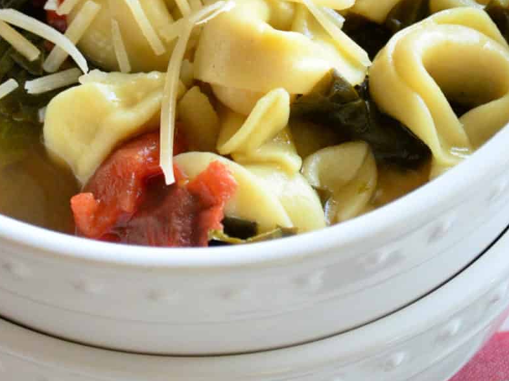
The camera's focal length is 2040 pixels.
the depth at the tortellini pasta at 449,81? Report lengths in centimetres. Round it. 37 centimetres
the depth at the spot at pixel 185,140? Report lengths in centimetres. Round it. 36 centimetres
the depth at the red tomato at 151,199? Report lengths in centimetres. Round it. 34 centimetres
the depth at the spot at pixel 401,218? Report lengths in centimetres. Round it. 31 centimetres
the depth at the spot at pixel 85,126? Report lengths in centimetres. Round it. 36 centimetres
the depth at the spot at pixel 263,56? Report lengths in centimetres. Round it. 35 centimetres
